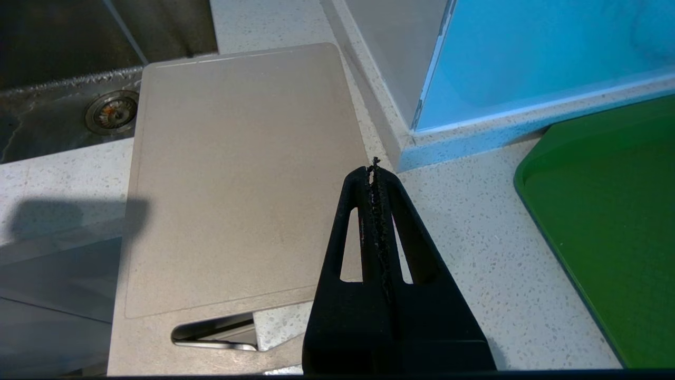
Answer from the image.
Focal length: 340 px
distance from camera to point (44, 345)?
66.0 centimeters
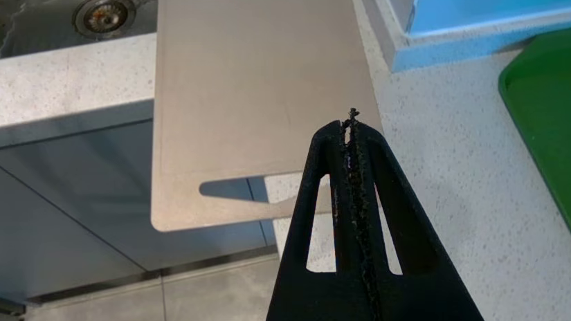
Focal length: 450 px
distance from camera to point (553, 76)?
52.0 centimeters
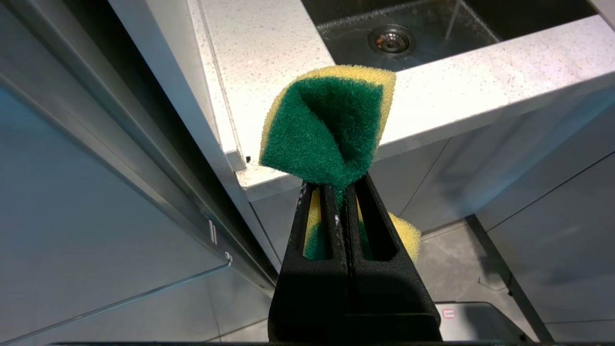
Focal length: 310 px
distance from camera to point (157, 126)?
25.2 centimeters
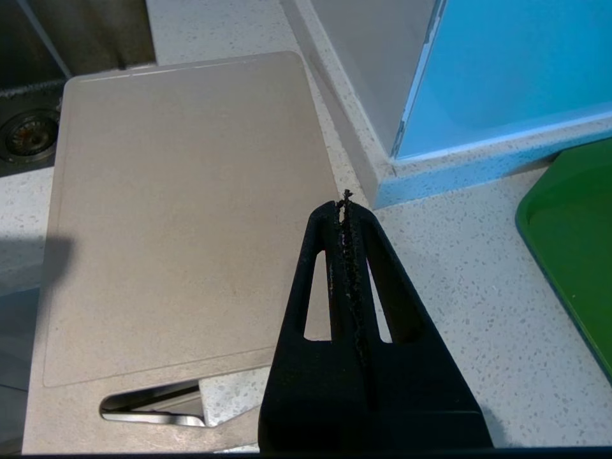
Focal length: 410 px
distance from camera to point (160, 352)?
30.0 centimeters
